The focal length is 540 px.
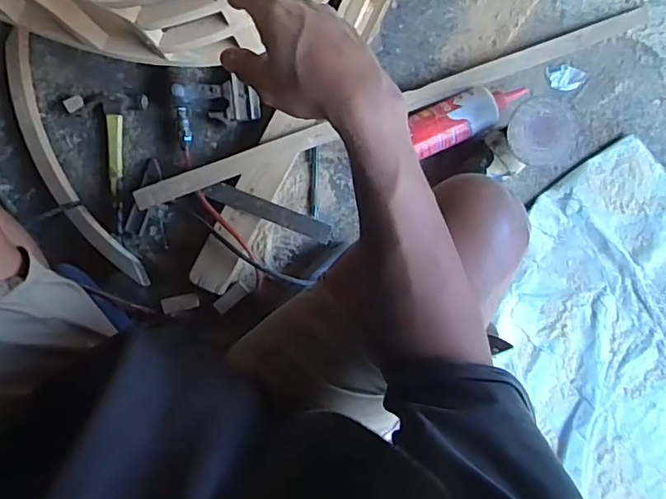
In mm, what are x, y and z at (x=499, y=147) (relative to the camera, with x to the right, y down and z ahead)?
(241, -147, 779)

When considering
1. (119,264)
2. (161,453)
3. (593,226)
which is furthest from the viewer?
(593,226)

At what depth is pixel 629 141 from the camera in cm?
86.0

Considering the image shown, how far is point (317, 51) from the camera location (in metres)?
0.36

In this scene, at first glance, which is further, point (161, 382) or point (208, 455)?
point (161, 382)

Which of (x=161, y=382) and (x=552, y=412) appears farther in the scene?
(x=552, y=412)

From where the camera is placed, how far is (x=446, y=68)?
840 millimetres

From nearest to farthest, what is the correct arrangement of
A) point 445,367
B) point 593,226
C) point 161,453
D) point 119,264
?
point 161,453 → point 445,367 → point 119,264 → point 593,226

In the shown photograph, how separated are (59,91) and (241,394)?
1.983 ft

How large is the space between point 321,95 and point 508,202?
0.20m

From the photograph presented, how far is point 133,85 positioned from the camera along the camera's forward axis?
815mm

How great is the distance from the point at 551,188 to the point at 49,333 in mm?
733

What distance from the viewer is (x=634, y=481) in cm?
91.1

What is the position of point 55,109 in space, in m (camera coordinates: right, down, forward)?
(-0.408, -0.207, 0.795)

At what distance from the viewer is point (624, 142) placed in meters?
0.86

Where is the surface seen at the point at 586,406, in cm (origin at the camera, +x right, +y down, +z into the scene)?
(41.7, 25.8, 88.8)

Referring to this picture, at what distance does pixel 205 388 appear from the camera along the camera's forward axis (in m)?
0.42

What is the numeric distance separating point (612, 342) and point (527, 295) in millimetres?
168

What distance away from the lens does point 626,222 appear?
34.46 inches

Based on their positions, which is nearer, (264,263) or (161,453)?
(161,453)

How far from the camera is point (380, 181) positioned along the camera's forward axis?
0.38 metres

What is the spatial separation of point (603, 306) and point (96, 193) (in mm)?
819

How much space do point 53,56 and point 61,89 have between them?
49 mm
